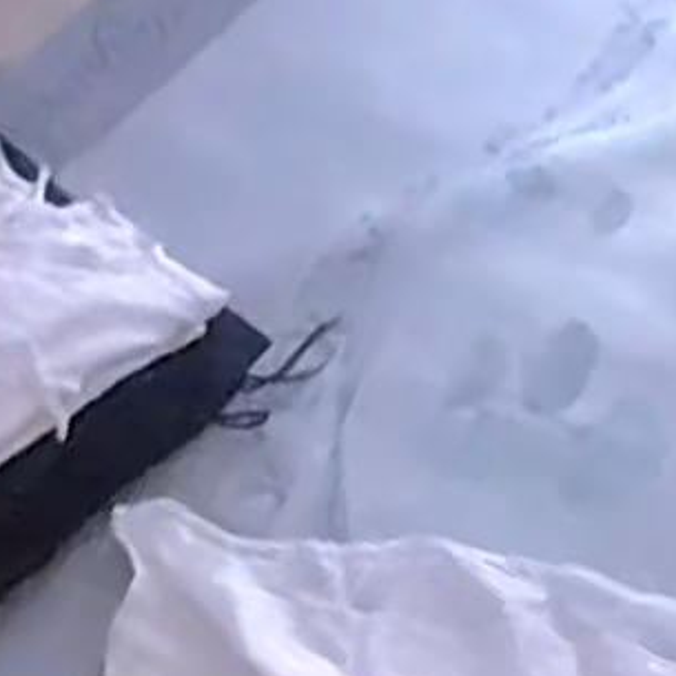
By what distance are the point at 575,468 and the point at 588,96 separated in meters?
0.385

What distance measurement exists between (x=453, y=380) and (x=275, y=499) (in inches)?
6.26

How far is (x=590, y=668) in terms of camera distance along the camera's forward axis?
0.731 metres

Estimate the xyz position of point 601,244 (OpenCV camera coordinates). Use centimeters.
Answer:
(20.0, -7.0, 99.0)

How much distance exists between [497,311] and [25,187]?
0.335m

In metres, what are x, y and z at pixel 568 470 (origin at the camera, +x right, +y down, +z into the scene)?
(0.152, 0.087, 0.852)

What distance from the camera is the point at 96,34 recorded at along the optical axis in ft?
3.775

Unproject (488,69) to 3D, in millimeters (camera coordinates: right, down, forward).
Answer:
(128, -224, 1118)

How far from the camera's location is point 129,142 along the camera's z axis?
3.468 feet

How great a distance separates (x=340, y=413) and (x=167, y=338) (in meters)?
0.126

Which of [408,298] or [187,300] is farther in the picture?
[408,298]

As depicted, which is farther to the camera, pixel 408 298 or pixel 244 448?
pixel 408 298

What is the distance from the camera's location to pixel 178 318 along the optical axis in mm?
846

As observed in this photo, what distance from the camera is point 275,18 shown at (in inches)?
45.55

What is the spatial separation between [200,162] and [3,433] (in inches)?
13.53

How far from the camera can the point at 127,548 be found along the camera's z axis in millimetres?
768

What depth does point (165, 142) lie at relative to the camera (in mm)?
1055

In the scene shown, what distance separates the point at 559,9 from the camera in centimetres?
118.5

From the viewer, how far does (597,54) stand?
1.143m

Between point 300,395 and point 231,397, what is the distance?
47mm
